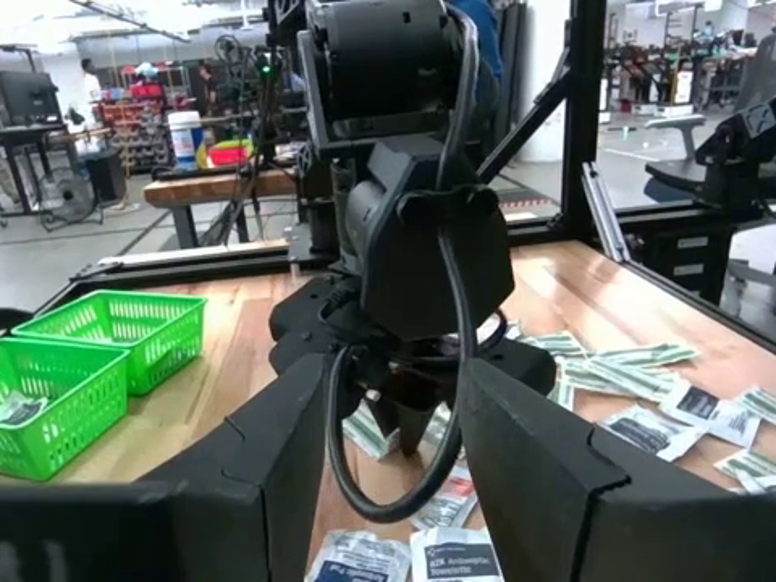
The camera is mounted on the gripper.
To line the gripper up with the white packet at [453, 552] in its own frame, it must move 17.4 centimetres down.
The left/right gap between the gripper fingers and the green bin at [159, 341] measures 19.0 centimetres left.
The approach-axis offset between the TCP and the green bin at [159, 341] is 33.9 centimetres.
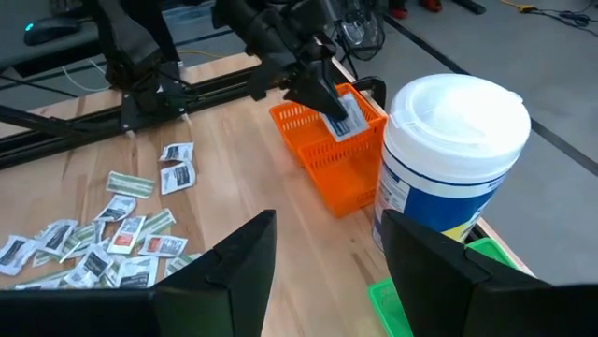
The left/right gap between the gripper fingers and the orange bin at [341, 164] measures 4.9 centimetres right.
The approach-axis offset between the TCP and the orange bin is 36.3 centimetres.
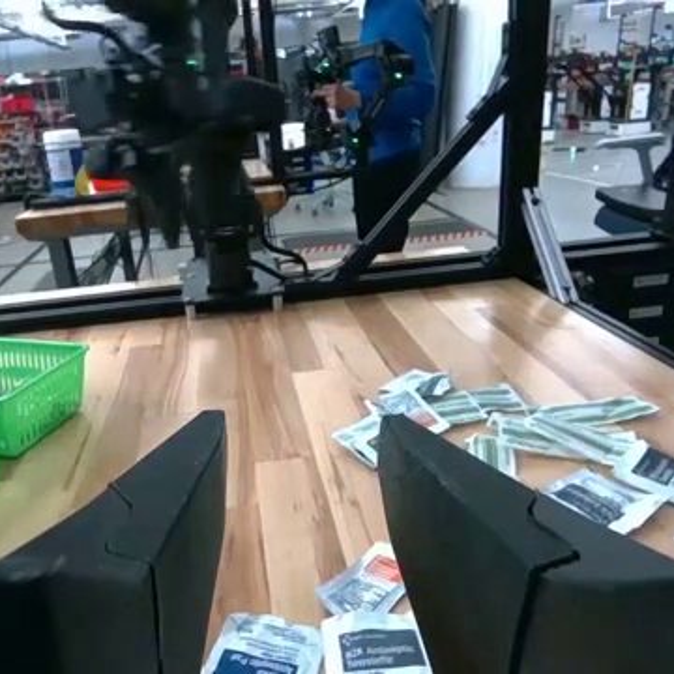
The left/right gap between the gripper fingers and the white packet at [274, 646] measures 0.3 centimetres left.
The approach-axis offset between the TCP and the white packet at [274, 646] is 12.7 centimetres.
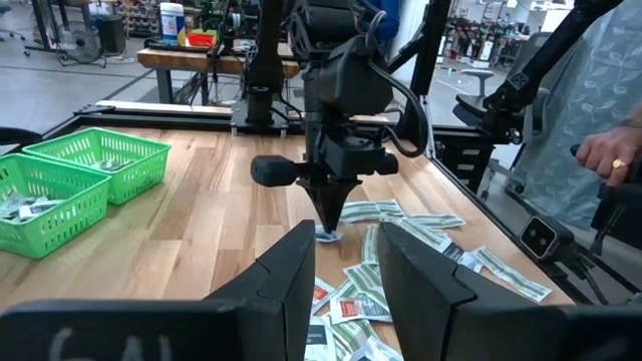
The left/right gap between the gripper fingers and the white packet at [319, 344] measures 1.4 centimetres left.
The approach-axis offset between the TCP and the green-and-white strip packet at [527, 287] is 22.4 centimetres.
